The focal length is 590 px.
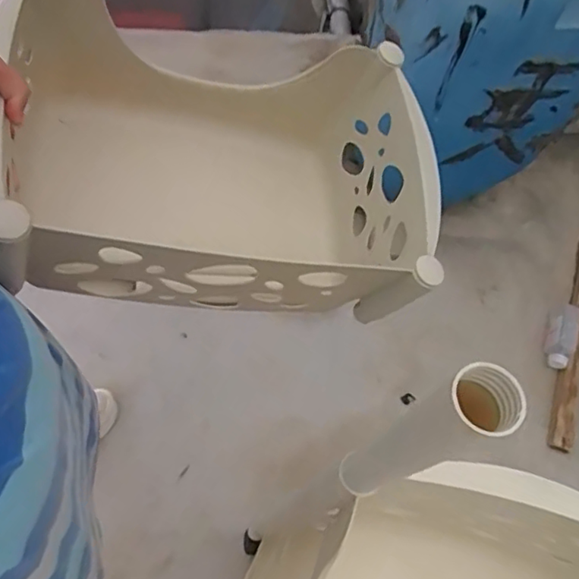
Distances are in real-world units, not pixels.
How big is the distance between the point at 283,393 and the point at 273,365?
0.08 metres

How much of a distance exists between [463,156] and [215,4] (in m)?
0.89

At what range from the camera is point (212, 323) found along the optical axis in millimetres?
1428

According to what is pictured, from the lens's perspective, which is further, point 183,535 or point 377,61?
point 183,535

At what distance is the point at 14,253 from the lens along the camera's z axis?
0.43m

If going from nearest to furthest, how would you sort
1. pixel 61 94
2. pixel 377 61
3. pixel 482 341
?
pixel 61 94 < pixel 377 61 < pixel 482 341

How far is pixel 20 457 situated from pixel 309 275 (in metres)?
0.31

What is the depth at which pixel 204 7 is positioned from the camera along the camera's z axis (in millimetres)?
1702

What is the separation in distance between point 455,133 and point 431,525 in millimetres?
892

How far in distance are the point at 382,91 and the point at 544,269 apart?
1.14 meters

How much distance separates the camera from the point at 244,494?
1.23 metres

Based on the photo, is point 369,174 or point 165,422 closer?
point 369,174

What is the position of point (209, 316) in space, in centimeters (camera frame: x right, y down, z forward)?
(-19.8, 6.7, 143.5)

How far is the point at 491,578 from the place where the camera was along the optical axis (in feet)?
2.04

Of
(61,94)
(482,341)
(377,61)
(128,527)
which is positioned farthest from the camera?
(482,341)

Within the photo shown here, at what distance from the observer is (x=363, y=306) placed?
0.67 metres

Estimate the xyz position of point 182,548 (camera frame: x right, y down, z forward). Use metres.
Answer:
(-0.224, 0.540, 1.207)

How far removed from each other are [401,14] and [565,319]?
2.821ft

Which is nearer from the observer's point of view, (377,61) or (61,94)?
(61,94)

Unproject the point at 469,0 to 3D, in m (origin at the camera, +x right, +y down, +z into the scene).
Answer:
(0.303, -0.490, 1.036)

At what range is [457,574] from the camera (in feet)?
2.08

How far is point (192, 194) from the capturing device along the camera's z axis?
0.85 meters

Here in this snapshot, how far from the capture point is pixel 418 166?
2.190 ft
